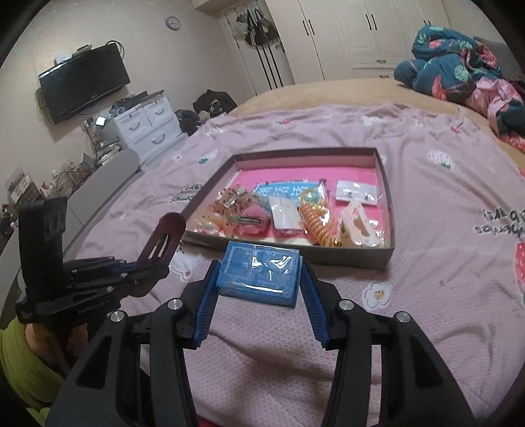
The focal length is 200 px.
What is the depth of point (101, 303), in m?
0.11
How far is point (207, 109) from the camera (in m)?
2.02
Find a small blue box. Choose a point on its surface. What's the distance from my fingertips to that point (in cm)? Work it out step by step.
Where the fingertips would meet: pixel (261, 271), depth ≈ 12.9 cm
Small blue box: pixel (258, 273), depth ≈ 9.8 cm
Forward = object depth - fingertip depth = 9.8 - 12.9 = -3.1 cm
Right of the fingertips ≈ -0.2 cm
Down from the fingertips ≈ -0.8 cm
Distance = √(forward² + right² + down²) = √((-3.1)² + (-0.2)² + (-0.8)²) = 3.2 cm
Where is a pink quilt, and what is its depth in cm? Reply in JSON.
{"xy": [261, 370], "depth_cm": 14.7}
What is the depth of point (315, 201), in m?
0.28
